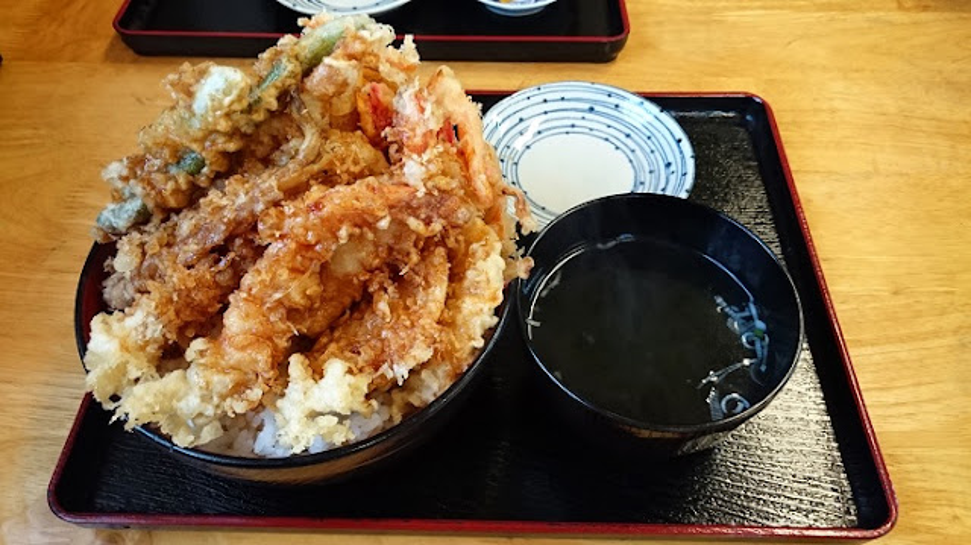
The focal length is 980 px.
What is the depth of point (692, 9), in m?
0.66
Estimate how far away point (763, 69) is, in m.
0.62
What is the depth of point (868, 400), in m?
0.46
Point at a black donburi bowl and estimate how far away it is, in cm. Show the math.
Pixel: (296, 463)
Edge pixels: (81, 357), (430, 436)
Size in the image = √((430 − 81)² + (436 − 357)²) = 358 px
Physical size ≈ 14.0 cm
Depth = focal length × physical size ÷ size in the image = 980 × 14.0 ÷ 358 = 38.3 cm
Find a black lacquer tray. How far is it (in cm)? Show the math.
Pixel: (540, 451)
Edge pixels: (55, 512), (850, 366)
Size in the image = √((850 − 55)² + (512 − 366)²) = 808 px
Physical size ≈ 35.6 cm
Depth = focal length × physical size ÷ size in the image = 980 × 35.6 ÷ 808 = 43.2 cm
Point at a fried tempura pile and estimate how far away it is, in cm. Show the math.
Pixel: (301, 246)
Edge pixels: (134, 425), (455, 79)
Size in the image = √((455 − 134)² + (425 − 79)²) = 472 px
Physical size ≈ 18.9 cm
Depth = focal length × physical size ÷ size in the image = 980 × 18.9 ÷ 472 = 39.2 cm
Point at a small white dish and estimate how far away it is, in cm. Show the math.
Pixel: (587, 146)
Edge pixels: (484, 134), (694, 157)
Size in the image = √((694 − 484)² + (157 − 134)²) = 211 px
Physical size ≈ 11.8 cm
Depth = focal length × physical size ÷ size in the image = 980 × 11.8 ÷ 211 = 54.8 cm
